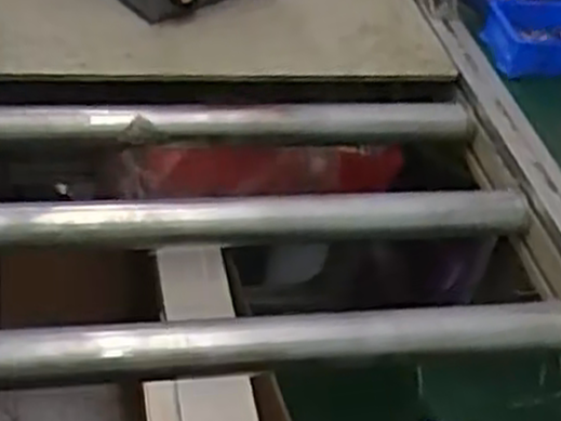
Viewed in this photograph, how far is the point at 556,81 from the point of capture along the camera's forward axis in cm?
110.6

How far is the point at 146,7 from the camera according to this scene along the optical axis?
0.978 m

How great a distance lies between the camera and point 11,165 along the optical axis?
44.30 inches

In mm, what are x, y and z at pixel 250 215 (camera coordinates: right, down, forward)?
(-30, 5, 836)

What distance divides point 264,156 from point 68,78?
0.271m

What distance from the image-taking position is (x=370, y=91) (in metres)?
1.017

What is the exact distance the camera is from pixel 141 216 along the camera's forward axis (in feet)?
2.653

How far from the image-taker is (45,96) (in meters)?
0.918

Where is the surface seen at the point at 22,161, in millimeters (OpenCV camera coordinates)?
(-345, -64, 1120)

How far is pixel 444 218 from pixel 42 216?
406 millimetres

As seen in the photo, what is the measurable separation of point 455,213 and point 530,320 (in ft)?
0.482

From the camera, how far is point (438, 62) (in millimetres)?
1068

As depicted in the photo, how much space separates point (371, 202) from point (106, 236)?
0.871 feet

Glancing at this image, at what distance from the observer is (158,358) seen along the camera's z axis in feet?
2.354

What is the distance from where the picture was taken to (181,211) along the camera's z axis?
0.822 metres

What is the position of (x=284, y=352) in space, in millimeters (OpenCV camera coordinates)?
(2, 120, 747)
